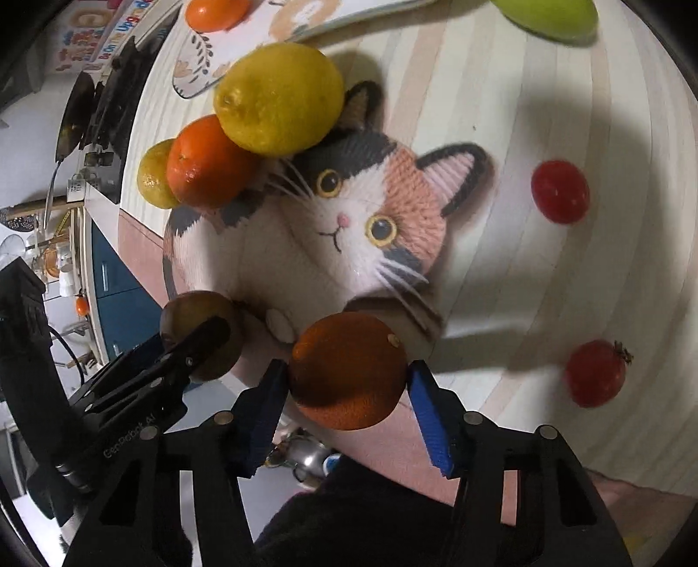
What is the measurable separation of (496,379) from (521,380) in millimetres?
13

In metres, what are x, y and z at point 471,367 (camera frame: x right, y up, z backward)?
(0.061, -0.035, -0.118)

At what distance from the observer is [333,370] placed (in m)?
0.10

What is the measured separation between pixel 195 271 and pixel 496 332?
229 mm

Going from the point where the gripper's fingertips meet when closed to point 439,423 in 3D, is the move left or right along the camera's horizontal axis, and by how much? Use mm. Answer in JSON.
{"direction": "right", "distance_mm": 28}

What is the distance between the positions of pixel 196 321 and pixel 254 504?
60.57 inches

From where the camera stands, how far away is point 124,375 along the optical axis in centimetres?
13.9

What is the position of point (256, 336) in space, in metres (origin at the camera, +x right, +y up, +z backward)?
(-0.065, -0.029, -0.185)

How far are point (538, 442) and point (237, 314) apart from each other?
18.4cm

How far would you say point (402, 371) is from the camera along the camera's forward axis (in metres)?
0.11

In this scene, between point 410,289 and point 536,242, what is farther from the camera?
point 410,289

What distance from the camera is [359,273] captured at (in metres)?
0.14

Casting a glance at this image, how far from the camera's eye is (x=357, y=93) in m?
0.11

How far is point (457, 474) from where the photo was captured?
0.06 meters

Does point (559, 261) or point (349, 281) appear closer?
point (559, 261)

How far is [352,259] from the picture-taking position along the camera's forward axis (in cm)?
13.7

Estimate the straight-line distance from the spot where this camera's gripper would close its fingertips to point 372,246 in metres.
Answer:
0.06

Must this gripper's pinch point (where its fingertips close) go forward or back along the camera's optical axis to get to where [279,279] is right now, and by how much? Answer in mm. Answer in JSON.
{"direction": "forward", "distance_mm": 34}

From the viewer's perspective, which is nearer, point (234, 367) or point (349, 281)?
point (349, 281)

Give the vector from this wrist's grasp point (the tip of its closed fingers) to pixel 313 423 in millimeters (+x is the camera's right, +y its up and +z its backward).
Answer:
(-26, -55, -50)

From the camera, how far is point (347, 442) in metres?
0.17

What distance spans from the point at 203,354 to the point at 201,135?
124mm

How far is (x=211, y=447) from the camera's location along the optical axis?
60mm

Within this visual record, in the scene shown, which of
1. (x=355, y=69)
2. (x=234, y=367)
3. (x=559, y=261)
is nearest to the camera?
(x=559, y=261)

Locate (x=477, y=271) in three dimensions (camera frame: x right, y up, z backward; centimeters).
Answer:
(5.8, 1.1, -10.9)

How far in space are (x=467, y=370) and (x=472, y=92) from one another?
0.14 meters

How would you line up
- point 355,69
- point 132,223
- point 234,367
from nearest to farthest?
point 355,69 → point 234,367 → point 132,223
